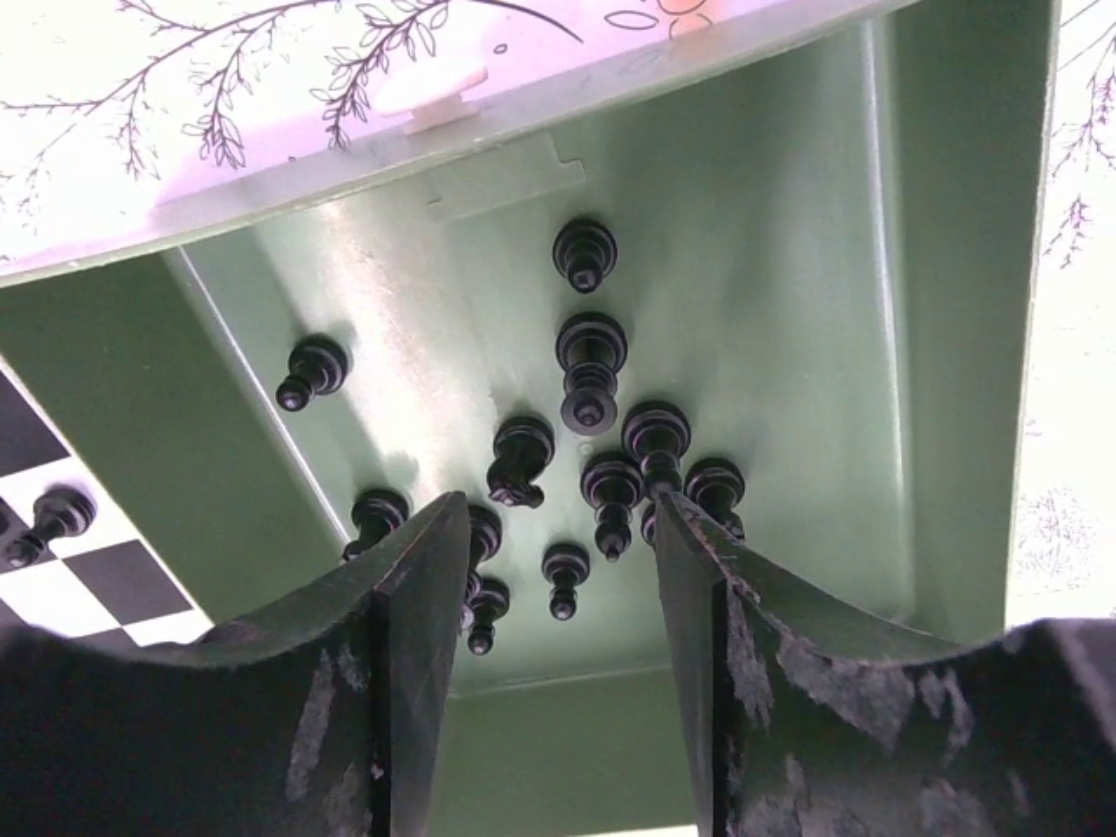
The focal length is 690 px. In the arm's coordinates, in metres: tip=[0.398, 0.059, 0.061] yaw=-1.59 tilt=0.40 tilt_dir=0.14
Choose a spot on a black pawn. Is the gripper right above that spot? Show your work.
Black pawn: at (316, 365)
Going straight down, the gripper lands at: (570, 412)
Error right in the image ≈ -0.067 m
Error up in the image ≈ 0.017 m
Image right, in the arm's axes = (cos(yaw), sin(yaw)) = (cos(-1.59), sin(-1.59)) = (-0.019, -1.000)
Image up, in the arm's axes = (-sin(yaw), cos(yaw)) = (1.000, -0.019)
Move = error right × image right + error up × image up = -0.067 × (-0.019, -1.000) + 0.017 × (1.000, -0.019) = (0.018, 0.067) m
Goal = tip + move = (0.398, 0.059) + (0.018, 0.067) = (0.416, 0.126) m
Length of the move = √(0.018² + 0.067²) = 0.069 m
Lined up (within 0.02 m)? 0.069 ≥ 0.02, so no
